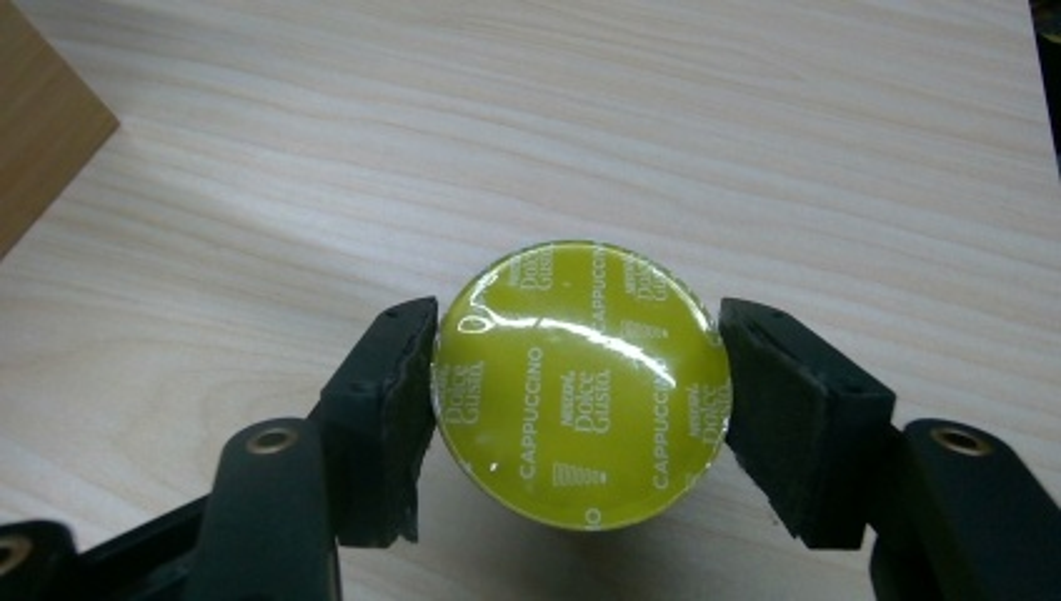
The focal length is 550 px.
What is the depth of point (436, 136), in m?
0.182
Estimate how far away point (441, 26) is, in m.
0.207
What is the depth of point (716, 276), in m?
0.156
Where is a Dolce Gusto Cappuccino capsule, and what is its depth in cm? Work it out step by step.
Position in the image: (584, 391)
Endpoints: (434, 385), (729, 385)
Apparent size = 729 - 434 = 295 px
Actual size: about 4.6 cm
Distance from the camera = focal length * actual size / apparent size = 550 * 4.6 / 295 = 8.6 cm
